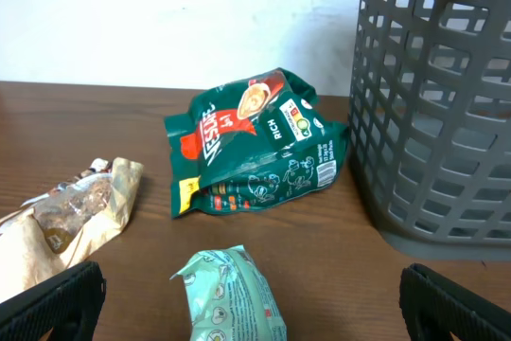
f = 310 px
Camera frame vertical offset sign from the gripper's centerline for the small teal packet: Down.
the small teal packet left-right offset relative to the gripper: Left: 1 centimeter.
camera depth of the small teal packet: 20 centimeters.
